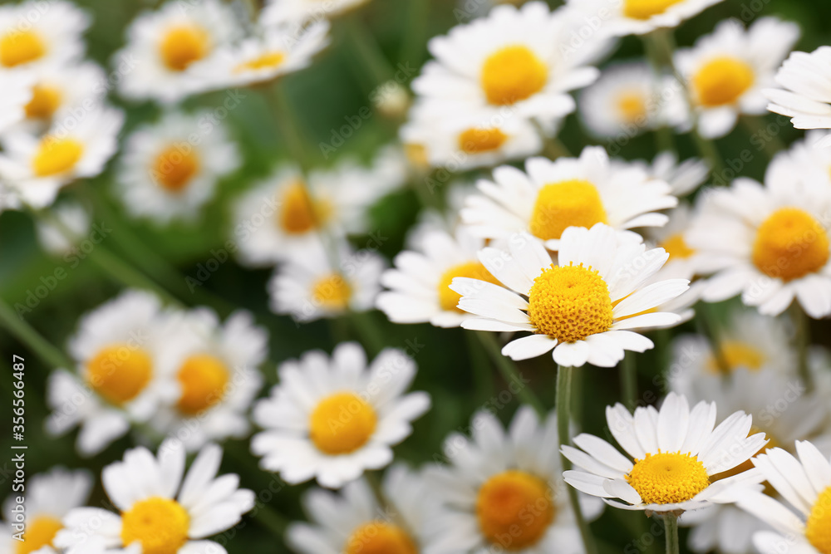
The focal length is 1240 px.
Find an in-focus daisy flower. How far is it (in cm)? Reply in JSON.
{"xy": [572, 296], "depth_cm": 15.3}
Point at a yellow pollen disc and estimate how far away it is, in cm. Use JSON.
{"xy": [668, 478], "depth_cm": 14.7}
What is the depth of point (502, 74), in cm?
20.0
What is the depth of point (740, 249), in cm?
18.2
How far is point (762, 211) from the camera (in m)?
0.18
